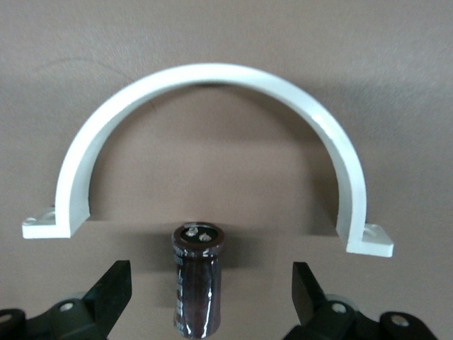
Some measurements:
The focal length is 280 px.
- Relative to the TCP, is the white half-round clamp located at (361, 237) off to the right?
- Yep
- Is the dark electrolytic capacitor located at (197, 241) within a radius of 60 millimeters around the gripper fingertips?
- Yep
